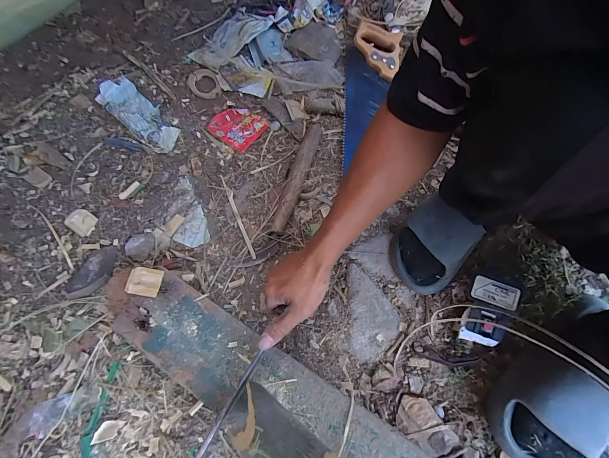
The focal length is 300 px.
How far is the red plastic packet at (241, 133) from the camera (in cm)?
64.1
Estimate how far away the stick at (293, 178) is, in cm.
58.3
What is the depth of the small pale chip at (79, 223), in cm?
53.1
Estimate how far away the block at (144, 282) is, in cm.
45.5
